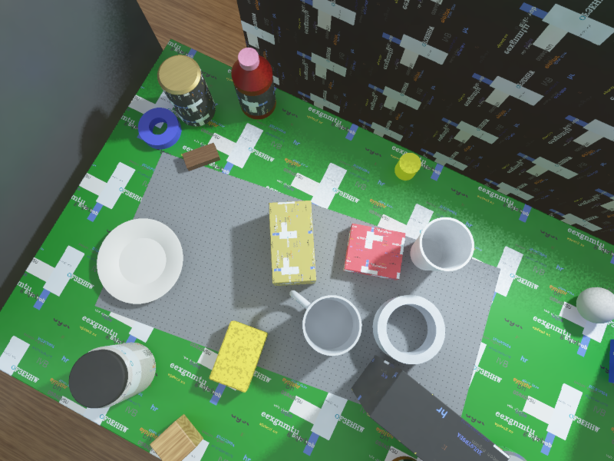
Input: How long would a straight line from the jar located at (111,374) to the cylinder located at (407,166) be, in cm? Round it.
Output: 54
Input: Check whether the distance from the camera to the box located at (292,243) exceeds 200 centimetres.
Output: no
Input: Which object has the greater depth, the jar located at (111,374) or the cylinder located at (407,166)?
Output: cylinder
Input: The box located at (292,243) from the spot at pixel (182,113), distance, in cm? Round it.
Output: 29
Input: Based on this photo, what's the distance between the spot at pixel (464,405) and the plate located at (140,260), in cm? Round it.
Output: 57
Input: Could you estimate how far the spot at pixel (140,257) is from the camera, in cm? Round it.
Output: 73
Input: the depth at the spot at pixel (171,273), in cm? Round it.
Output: 71
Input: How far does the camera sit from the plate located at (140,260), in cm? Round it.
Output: 73
